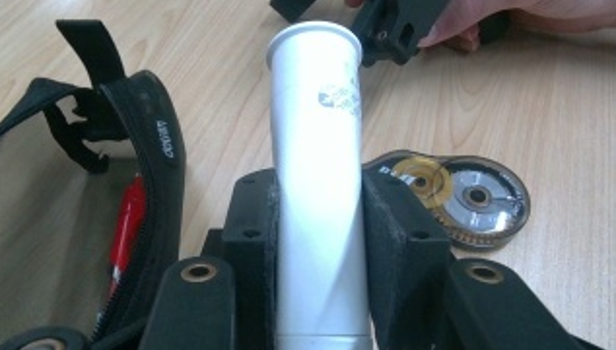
**How far does the white tube lie from the point of view of this shot?**
about 94 millimeters

**the spot at (444, 343) further than 30 millimeters from cam**
yep

**How much distance separates the camera from the spot at (508, 32)?**
about 305 millimeters

**The red pen is how far from the camera?**
about 197 millimeters

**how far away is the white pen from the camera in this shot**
I don't see the white pen anywhere in the frame.

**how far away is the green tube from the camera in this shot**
No green tube in view, so I can't say.

